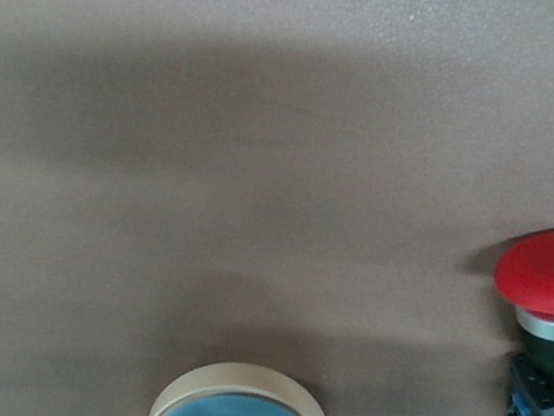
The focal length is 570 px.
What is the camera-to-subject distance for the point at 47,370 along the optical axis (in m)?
0.185

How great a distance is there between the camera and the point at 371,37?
0.149 metres

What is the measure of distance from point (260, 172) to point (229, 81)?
2.6 cm

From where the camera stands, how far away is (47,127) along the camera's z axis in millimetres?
161

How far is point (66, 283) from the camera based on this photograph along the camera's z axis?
0.175m

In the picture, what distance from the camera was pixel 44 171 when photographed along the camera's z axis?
0.541 feet

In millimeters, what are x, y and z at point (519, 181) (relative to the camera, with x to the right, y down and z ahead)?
(69, -7, 157)

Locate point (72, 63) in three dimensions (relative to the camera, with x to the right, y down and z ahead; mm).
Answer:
(-55, -39, 156)

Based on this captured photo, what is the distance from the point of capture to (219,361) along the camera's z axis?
0.181 m

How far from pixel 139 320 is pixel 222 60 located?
0.084 m

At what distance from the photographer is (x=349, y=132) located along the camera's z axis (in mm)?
157

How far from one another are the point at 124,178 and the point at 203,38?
0.148ft

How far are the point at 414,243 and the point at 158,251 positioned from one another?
0.076 metres

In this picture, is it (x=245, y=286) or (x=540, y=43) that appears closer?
(x=540, y=43)

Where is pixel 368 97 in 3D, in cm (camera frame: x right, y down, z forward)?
(2.5, -3.0, 15.4)

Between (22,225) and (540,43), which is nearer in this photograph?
(540,43)

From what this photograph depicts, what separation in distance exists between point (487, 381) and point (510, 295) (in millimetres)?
45

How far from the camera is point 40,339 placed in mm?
182

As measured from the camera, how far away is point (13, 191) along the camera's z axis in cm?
16.7

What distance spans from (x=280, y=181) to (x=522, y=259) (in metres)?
0.070

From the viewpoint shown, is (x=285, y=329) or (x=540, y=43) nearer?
(x=540, y=43)
